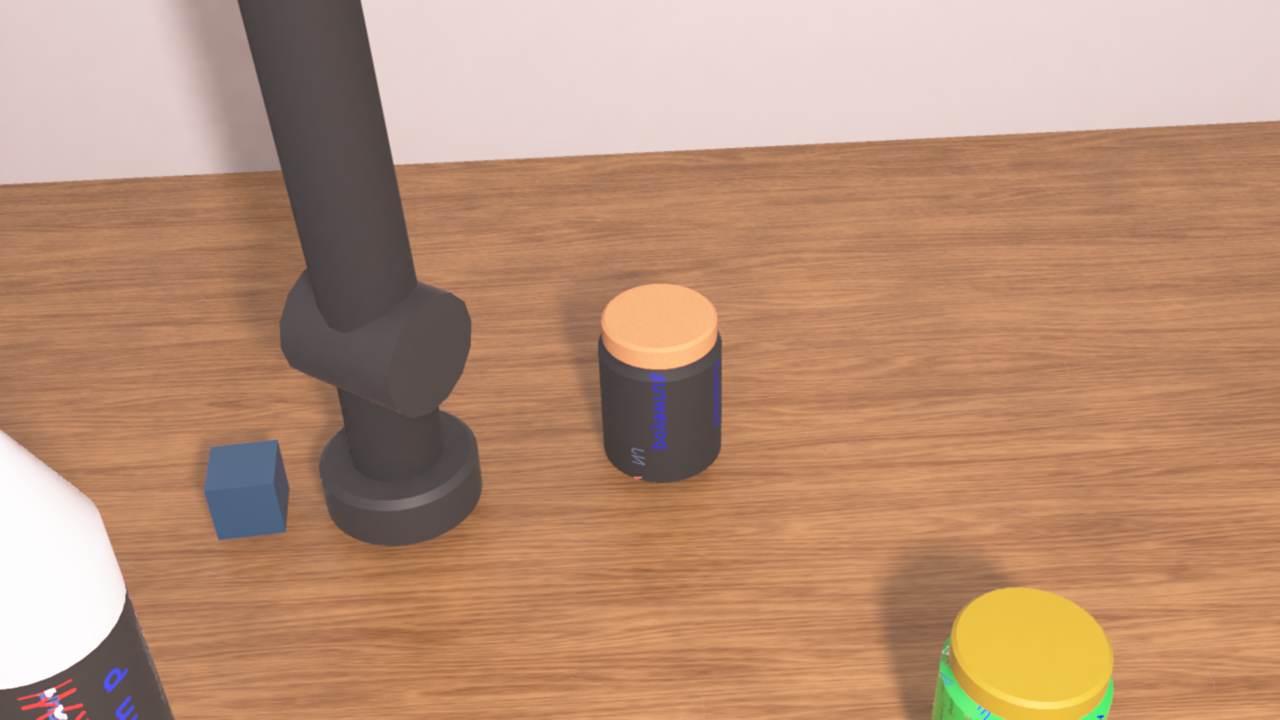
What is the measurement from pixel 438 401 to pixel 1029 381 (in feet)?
1.245

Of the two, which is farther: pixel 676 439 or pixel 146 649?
pixel 676 439

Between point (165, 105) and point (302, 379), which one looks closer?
point (302, 379)

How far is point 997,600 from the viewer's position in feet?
2.044

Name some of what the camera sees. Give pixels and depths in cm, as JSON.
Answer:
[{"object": "jar", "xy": [661, 383], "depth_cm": 78.0}]

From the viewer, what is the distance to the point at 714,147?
45.03 inches

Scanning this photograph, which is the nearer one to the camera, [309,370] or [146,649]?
[146,649]

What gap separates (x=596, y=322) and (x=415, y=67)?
0.277m

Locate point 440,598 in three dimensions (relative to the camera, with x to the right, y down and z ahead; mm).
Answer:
(-108, 129, 766)

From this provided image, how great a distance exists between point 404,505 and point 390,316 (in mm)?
117

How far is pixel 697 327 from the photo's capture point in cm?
78.4

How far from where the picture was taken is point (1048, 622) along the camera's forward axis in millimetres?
612

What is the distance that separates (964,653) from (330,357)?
350 mm

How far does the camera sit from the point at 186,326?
3.191 feet

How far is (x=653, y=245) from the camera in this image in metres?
1.035

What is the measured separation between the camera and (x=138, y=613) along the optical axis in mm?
764

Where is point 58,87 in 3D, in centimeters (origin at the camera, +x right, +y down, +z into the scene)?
(-44.5, -20.9, 108.6)

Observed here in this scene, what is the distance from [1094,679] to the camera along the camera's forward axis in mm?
587
